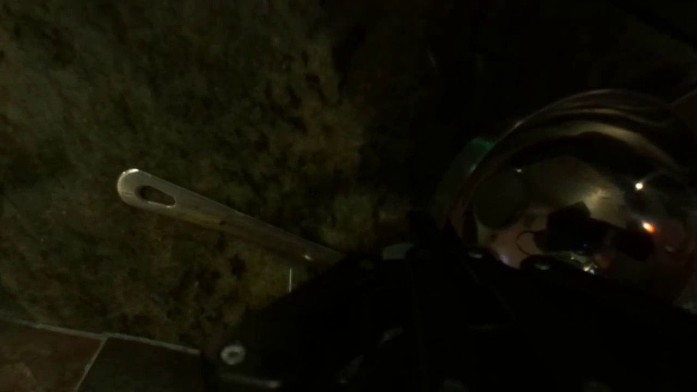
Question: Which would the camera see as farther away: the slotted metal handle at 218,218 or the point at 218,26? Answer in a sentence.
Answer: Seen from the camera, of the slotted metal handle at 218,218 and the point at 218,26 the further one is the slotted metal handle at 218,218.

Question: Is the point at 28,330 set back farther from the camera than the point at 58,115? Yes or no?
Answer: Yes

Question: the depth at the point at 69,158? Report lengths in inches. Answer in a sentence.
Answer: The distance between the lens and the point at 69,158 is 8.4 inches.

Question: distance camera the point at 335,154
Report lengths in inches. Answer in a sentence.
Answer: The range from the camera to the point at 335,154 is 9.0 inches.

Question: distance between the point at 218,26 and the slotted metal handle at 218,218? Report lengths in inches. Answer in a sentence.
Answer: The real-world distance between the point at 218,26 and the slotted metal handle at 218,218 is approximately 4.1 inches.

Question: What depth does the camera see the point at 256,231 at? Report lengths in inches. Answer in a sentence.
Answer: Looking through the camera, the point at 256,231 is about 9.5 inches away.

